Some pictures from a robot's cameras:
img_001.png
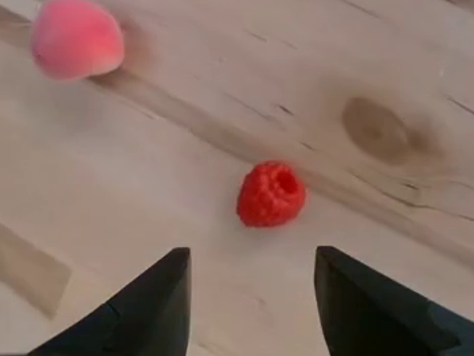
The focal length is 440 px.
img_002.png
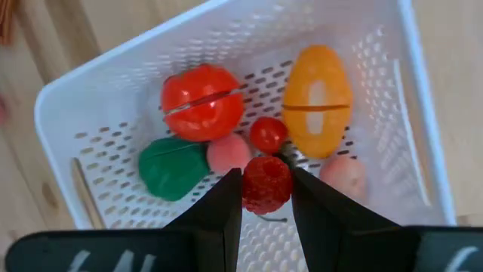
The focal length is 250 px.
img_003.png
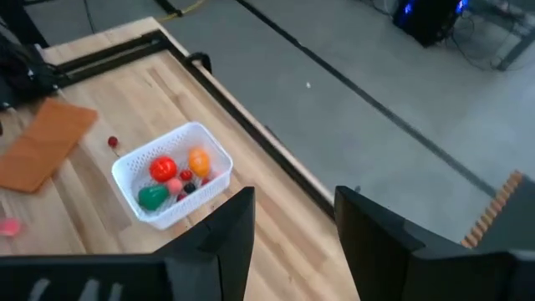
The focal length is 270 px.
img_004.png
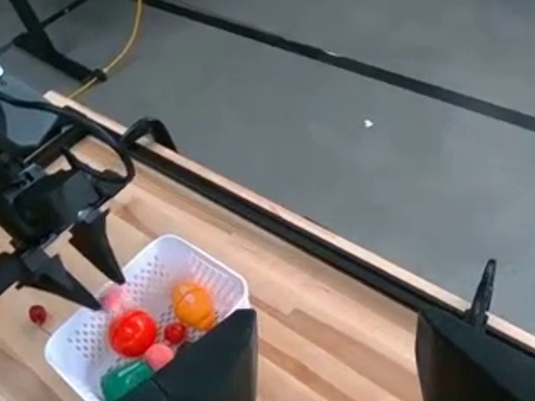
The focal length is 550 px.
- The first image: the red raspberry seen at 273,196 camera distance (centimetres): 15
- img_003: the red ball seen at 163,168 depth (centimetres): 55
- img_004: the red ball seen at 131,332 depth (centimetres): 61
